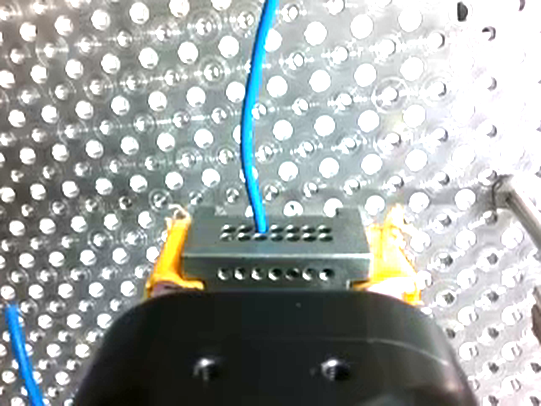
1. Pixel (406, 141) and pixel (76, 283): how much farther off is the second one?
6.3 cm.
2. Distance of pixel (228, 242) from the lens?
12.0 cm.
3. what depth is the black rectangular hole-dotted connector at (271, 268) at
11.6 cm.
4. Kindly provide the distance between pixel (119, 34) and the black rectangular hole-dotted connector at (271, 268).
17.5 cm.
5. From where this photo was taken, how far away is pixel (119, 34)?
24.4 cm.
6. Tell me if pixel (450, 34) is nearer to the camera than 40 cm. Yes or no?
Yes.
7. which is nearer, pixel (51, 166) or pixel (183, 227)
Pixel (183, 227).
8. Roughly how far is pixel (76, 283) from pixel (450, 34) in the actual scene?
23.5 cm.
